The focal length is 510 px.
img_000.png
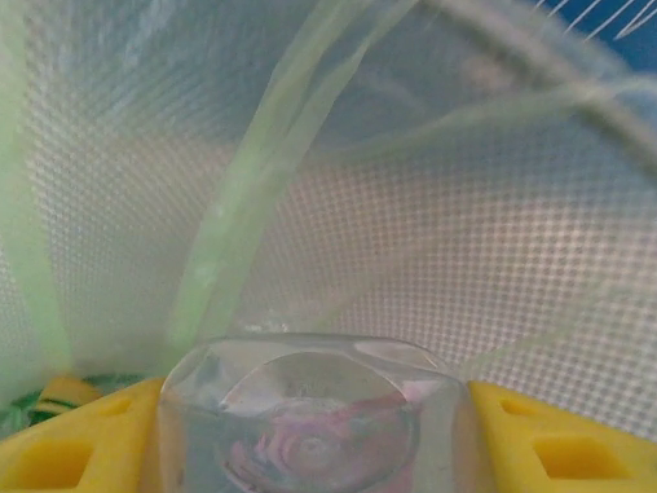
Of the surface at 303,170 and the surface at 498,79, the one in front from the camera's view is the surface at 498,79.
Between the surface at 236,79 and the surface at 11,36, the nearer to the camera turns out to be the surface at 11,36.
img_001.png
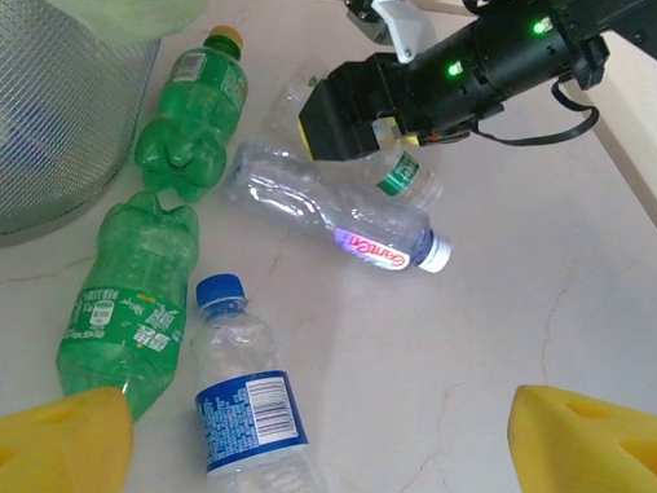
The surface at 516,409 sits 9.4 cm from the camera.
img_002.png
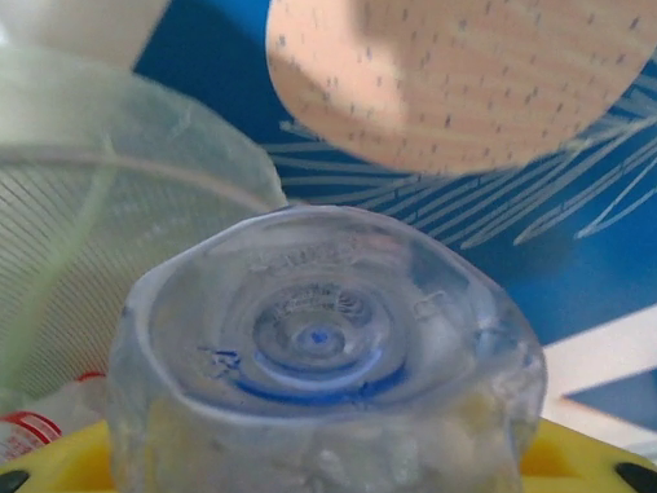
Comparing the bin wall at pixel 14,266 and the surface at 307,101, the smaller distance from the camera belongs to the bin wall at pixel 14,266.
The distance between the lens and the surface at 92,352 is 26.6 cm.
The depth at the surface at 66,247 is 18.6 cm.
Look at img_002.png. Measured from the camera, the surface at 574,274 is 37.4 cm away.
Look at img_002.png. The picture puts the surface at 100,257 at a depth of 19.8 cm.
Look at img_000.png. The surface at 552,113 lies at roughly 11.4 cm from the camera.
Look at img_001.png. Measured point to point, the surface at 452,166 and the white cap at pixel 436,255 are 16.0 cm apart.
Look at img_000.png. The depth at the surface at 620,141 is 11.0 cm.
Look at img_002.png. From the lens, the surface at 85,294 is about 22.0 cm away.
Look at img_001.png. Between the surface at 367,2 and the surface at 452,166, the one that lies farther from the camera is the surface at 452,166.
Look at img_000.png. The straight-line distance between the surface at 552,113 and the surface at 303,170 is 6.6 cm.
